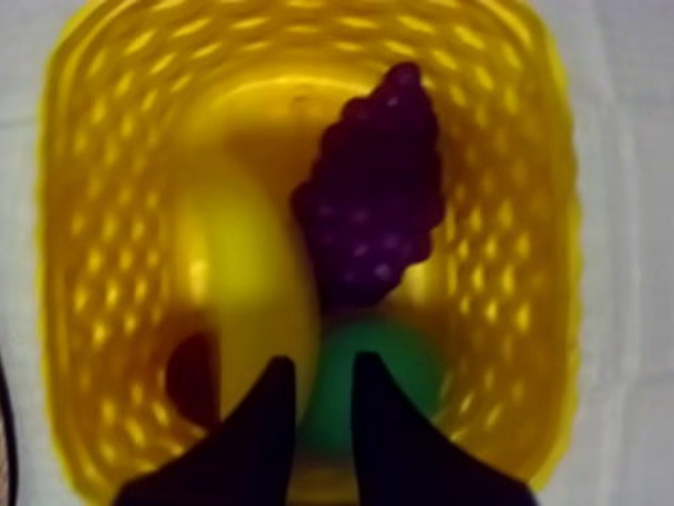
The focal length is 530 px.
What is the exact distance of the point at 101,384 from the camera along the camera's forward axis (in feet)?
0.561

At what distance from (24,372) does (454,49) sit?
26.8 centimetres

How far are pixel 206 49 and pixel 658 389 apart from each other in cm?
31.0

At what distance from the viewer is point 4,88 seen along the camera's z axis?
24.3 cm

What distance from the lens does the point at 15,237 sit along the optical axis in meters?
0.244

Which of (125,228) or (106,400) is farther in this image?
(125,228)

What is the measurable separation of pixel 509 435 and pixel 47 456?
0.783ft

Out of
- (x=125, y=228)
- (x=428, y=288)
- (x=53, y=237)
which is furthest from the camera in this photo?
(x=428, y=288)

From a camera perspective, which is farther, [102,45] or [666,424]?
[666,424]

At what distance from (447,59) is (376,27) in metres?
0.034

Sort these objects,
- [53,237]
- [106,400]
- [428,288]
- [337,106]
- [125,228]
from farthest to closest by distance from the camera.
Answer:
[337,106], [428,288], [125,228], [106,400], [53,237]

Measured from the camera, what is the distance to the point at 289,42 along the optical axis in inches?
9.11

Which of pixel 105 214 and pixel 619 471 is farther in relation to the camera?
pixel 619 471

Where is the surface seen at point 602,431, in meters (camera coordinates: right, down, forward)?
(0.154, 0.104, 0.264)

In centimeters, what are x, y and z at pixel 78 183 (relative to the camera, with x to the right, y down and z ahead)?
(-8.9, -2.4, 16.3)

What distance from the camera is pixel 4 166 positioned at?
243mm

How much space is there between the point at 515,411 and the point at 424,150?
112 mm

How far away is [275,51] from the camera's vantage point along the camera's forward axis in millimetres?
236

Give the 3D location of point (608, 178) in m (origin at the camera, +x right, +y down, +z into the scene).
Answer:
(0.154, -0.043, 0.266)

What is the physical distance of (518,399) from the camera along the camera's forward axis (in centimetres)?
18.7

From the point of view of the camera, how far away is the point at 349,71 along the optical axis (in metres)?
0.247

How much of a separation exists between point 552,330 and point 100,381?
0.166 m

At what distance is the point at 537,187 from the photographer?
0.191m
